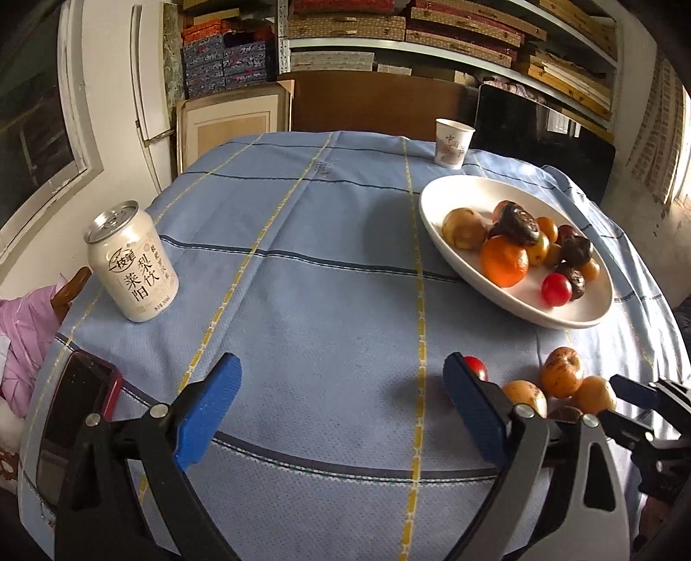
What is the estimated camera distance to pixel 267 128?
106.6 cm

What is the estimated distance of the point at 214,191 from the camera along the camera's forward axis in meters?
0.331

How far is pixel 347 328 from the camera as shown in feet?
0.627

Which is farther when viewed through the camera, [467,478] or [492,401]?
[467,478]

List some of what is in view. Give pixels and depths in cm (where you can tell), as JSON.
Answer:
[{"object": "dark phone", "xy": [74, 414]}, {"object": "red tomato", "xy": [556, 290], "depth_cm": 18.1}, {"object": "pale drink can", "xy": [132, 268], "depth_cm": 15.0}, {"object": "paper cup", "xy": [451, 143], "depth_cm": 38.7}, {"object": "white plate", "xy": [575, 319]}]

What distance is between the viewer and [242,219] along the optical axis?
284mm

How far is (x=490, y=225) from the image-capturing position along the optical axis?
238mm

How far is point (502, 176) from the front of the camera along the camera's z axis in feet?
1.422

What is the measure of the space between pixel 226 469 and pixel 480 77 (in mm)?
1617

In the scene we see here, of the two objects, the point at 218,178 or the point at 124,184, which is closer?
the point at 218,178

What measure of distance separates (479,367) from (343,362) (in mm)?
89

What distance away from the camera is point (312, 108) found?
1.056m

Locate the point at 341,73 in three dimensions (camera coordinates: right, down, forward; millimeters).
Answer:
(1, -974, 939)

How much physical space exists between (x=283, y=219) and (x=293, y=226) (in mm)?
19

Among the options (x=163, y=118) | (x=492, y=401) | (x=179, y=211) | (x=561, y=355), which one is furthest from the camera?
(x=163, y=118)

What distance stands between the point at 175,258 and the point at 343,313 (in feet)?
0.614

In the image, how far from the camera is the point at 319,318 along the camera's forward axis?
19.7cm

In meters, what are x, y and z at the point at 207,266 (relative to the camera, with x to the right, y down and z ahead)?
(-0.128, -0.017, 0.233)
